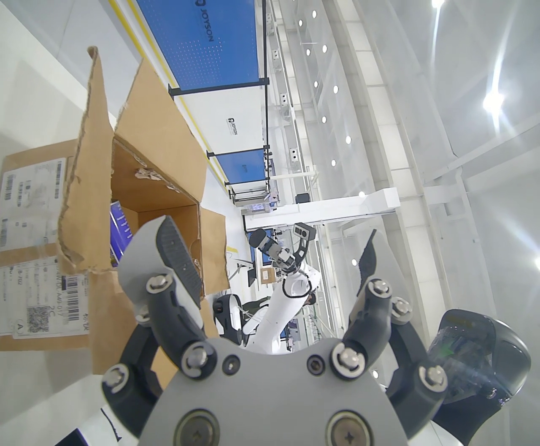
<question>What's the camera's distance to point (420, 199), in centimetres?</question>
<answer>About 474.2 centimetres from the camera.</answer>
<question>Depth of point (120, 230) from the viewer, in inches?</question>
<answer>Approximately 13.7 inches.</answer>
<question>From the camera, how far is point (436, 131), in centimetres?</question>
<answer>That's 416.5 centimetres.</answer>
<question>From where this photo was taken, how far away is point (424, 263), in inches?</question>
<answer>179.8 inches.</answer>
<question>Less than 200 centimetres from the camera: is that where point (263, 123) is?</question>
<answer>no</answer>
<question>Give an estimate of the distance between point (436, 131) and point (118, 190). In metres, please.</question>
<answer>My estimate is 5.672 metres.</answer>
